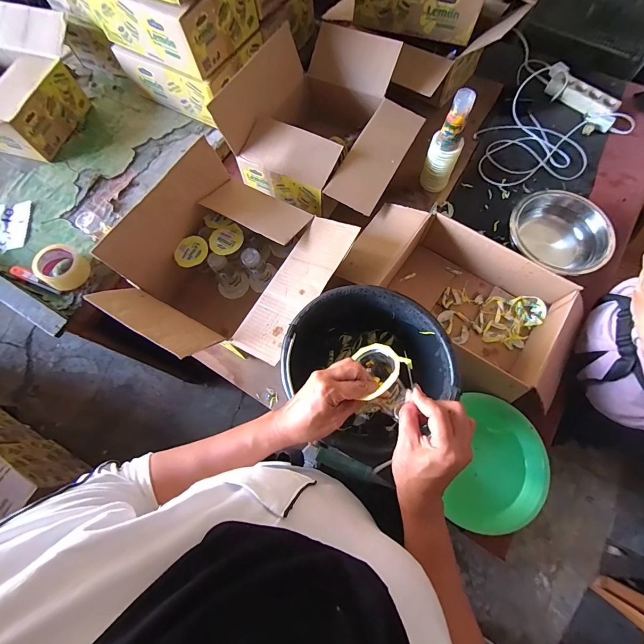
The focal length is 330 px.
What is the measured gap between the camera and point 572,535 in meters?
1.220

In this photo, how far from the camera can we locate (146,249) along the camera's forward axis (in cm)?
67.1

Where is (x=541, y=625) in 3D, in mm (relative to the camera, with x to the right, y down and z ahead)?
(737, 1020, 1137)

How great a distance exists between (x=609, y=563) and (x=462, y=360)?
118.9 cm

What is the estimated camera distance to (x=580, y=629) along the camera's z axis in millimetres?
1151

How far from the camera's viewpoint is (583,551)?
1.211 metres

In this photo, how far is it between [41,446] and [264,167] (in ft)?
3.968

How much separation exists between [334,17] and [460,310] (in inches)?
36.30

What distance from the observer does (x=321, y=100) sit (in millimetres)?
882

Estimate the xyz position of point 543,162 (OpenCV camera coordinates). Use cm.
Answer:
(60.8, -43.8, 90.3)

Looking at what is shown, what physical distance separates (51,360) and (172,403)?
0.585 meters

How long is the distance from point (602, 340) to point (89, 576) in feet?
2.654

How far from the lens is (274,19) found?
86.9 cm

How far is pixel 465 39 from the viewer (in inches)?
34.28

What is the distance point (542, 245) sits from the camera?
0.843 metres

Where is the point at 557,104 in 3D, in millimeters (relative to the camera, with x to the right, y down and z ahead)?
(694, -643, 966)

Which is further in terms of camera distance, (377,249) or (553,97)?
(553,97)

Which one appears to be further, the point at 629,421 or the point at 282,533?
the point at 629,421

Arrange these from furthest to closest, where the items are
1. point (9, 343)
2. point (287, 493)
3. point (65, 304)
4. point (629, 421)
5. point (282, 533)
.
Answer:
point (9, 343) → point (65, 304) → point (629, 421) → point (287, 493) → point (282, 533)

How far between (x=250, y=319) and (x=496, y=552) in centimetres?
64.4

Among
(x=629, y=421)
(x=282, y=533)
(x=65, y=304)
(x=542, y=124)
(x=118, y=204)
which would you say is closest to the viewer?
(x=282, y=533)

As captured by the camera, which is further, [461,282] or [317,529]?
[461,282]

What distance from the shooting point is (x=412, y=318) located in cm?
57.1
